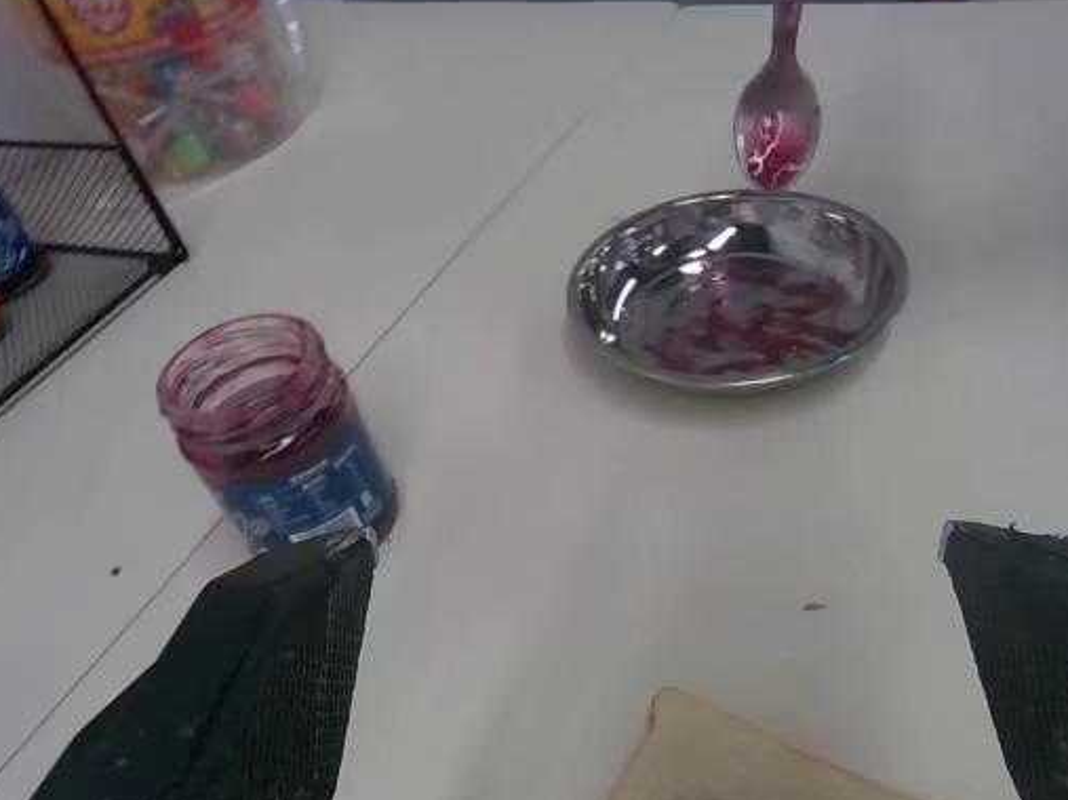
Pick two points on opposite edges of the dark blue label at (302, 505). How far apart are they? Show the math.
True span ≈ 5.1 cm
Edges: (245, 535), (380, 465)
Span in the image = √((380 − 245)² + (535 − 465)²) = 152 px
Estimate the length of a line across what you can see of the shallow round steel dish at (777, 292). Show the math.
True span ≈ 13.7 cm
Edges: (569, 292), (904, 292)
Span in the image = 904 − 569 = 335 px
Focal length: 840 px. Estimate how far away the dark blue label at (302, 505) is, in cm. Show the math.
Distance = focal length × true span / span in the image = 840 × 5.1 / 152 = 28.2 cm
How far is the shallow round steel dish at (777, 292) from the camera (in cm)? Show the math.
Distance = focal length × true span / span in the image = 840 × 13.7 / 335 = 34.4 cm
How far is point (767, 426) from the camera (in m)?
0.320
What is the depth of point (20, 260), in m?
0.464
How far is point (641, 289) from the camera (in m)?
0.380
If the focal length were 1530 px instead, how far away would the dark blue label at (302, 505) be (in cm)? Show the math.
Distance = focal length × true span / span in the image = 1530 × 5.1 / 152 = 51.3 cm
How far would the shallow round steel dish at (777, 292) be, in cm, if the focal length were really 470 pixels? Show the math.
Distance = focal length × true span / span in the image = 470 × 13.7 / 335 = 19.2 cm
